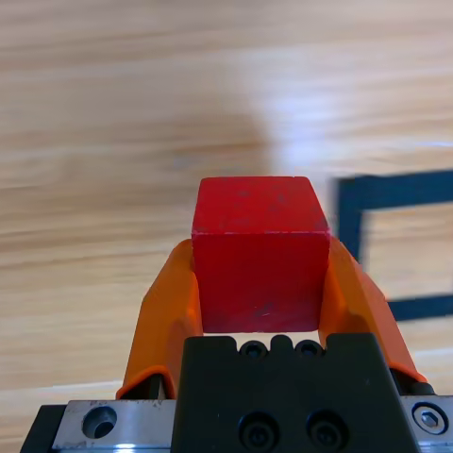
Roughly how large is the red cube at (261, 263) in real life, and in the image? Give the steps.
Actual size ≈ 5.4 cm
Opposite edges: (260, 176), (262, 331)
Size in the image = √((262 − 260)² + (331 − 176)²) = 155 px
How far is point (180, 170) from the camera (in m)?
0.18
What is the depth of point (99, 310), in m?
0.22
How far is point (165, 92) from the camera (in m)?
0.17
